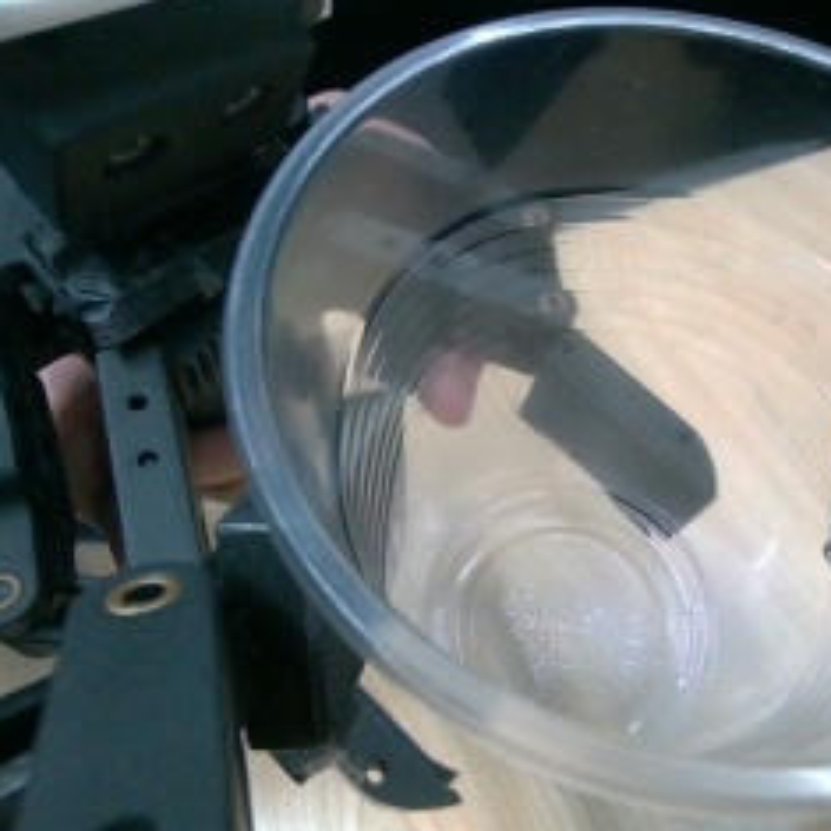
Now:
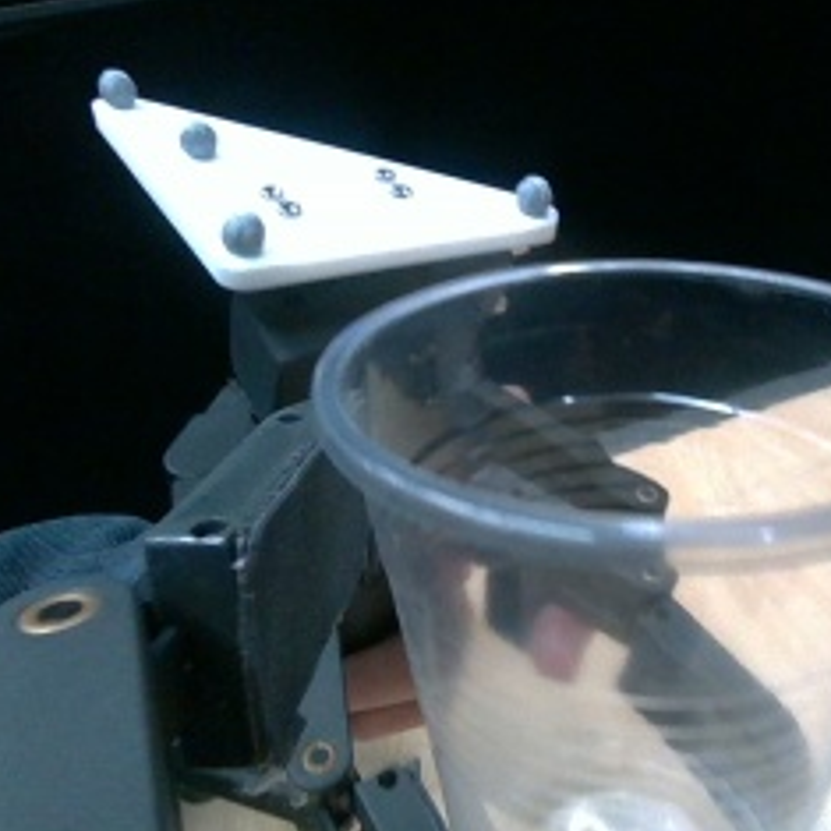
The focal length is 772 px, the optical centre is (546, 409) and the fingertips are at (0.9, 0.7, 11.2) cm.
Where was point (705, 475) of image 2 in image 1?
[594, 267]
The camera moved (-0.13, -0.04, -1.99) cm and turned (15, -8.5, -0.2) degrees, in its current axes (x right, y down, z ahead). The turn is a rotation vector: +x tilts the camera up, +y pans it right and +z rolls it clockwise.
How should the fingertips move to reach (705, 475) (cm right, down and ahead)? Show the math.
Match in image 1: (594, 267)
Lens distortion: small
Corrected for the turn = (594, 267) rotated by (-15, 8.5, 0.2) degrees = (710, 471)
Parallax in x = 710 − 705 = 5 px, too small to triangulate
Depth ≈ 11.6 cm
Right of the camera = (x − centre x) × depth ÷ focal length = (705 − 546) × 11.6 ÷ 772 = 2.4 cm
Down from the camera = (y − centre y) × depth ÷ focal length = (475 − 409) × 11.6 ÷ 772 = 1.0 cm
From the fingertips = (right, down, depth) − fingertips = (2.4, 1.0, 11.6) − (0.9, 0.7, 11.2) = (1.5, 0.3, 0.4) cm
Is that point where the fingertips would close? yes
